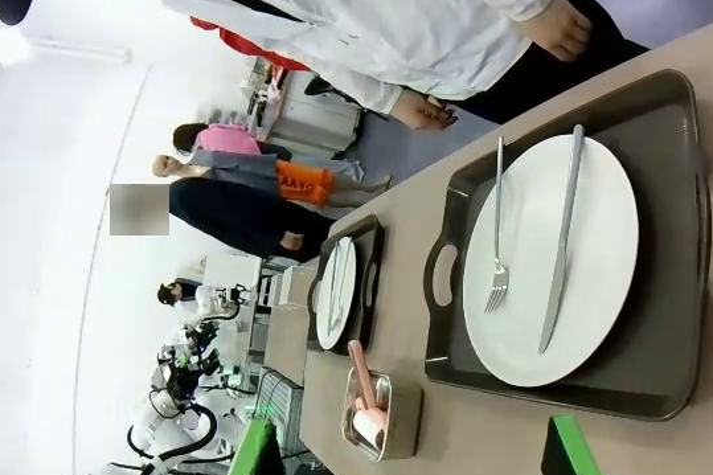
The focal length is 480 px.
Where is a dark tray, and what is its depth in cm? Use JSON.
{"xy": [357, 326], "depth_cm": 95.1}
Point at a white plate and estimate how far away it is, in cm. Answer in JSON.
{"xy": [343, 259], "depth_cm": 107.9}
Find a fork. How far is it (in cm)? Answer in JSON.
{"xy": [502, 274], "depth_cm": 53.4}
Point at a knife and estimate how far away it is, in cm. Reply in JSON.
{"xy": [560, 270], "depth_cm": 44.5}
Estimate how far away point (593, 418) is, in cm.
40.1
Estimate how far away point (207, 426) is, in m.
1.17
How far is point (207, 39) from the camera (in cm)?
386.3
